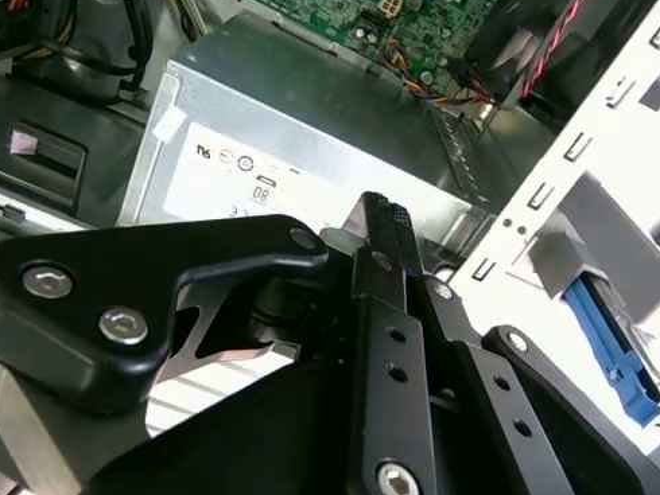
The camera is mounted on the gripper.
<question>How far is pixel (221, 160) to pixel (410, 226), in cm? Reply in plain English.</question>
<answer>Going straight from pixel (221, 160) to pixel (410, 226) covers 9.7 centimeters.</answer>
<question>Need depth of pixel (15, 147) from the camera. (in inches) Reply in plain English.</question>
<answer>Seen from the camera, pixel (15, 147) lies at a depth of 8.6 inches.</answer>
